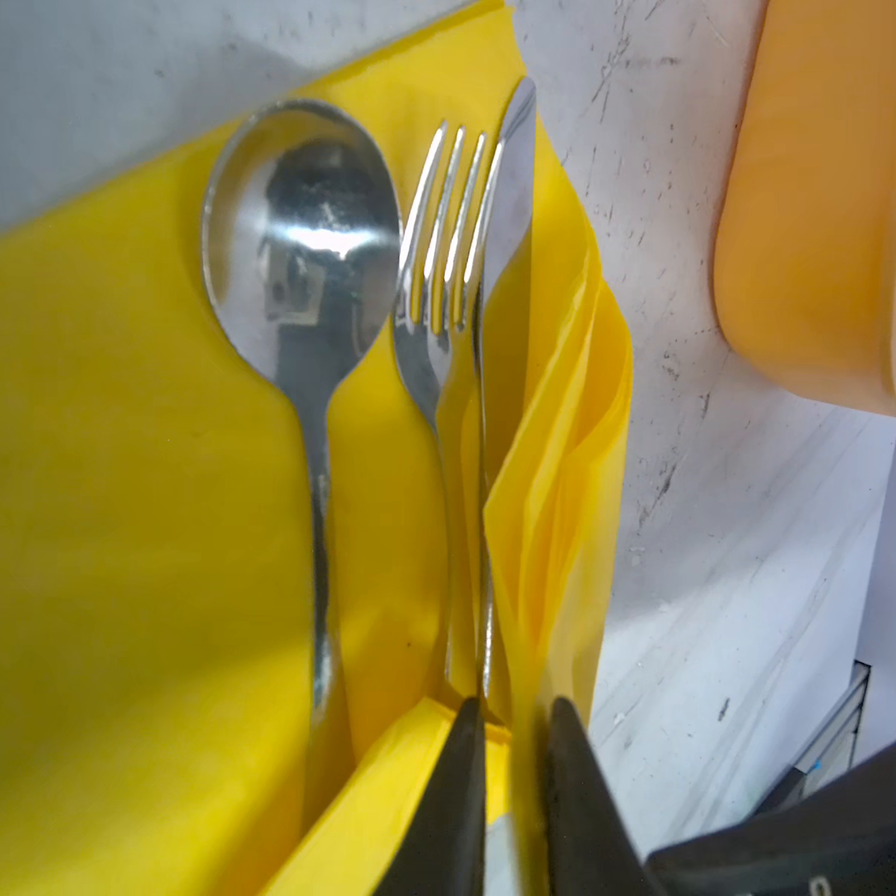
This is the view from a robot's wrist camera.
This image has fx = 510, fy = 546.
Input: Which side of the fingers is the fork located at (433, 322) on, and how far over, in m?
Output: Left: 0.019 meters
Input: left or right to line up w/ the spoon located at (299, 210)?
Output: Left
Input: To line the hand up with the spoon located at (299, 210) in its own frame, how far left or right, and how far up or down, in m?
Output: Left: 0.036 meters, then up: 0.082 meters
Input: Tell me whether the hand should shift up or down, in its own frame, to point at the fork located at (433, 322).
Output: Up
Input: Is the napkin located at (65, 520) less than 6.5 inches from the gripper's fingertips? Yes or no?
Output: Yes
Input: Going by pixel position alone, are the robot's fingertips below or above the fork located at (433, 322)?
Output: Below
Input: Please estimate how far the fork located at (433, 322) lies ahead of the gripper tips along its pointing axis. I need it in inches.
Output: 2.2 inches
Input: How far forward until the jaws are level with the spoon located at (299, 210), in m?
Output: 0.029 meters
